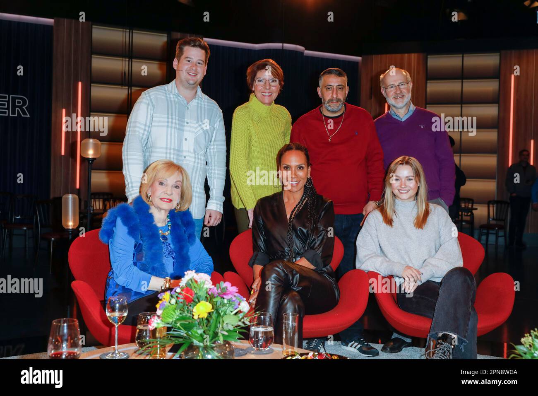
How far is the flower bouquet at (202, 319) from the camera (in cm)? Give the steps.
Edges: (150, 318), (251, 318)
True size ≈ 32.6 cm
Size in pixels = 251 - 150 = 101 px
Focal length ≈ 500 px
Distance from the camera = focal length × true size / size in pixels = 500 × 32.6 / 101 = 161.4 cm
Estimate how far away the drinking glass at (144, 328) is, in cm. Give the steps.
Edges: (146, 312), (142, 347)
True size ≈ 12.3 cm
Size in pixels = √((146 - 142)² + (347 - 312)²) = 35 px
Distance from the camera = focal length × true size / size in pixels = 500 × 12.3 / 35 = 175.7 cm
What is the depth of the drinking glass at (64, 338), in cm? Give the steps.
Edges: (63, 318), (63, 358)
True size ≈ 12.3 cm
Size in pixels = 358 - 318 = 40 px
Distance from the camera = focal length × true size / size in pixels = 500 × 12.3 / 40 = 153.8 cm
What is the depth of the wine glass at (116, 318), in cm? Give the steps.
Edges: (114, 296), (114, 359)
True size ≈ 23.3 cm
Size in pixels = 359 - 296 = 63 px
Distance from the camera = focal length × true size / size in pixels = 500 × 23.3 / 63 = 184.9 cm
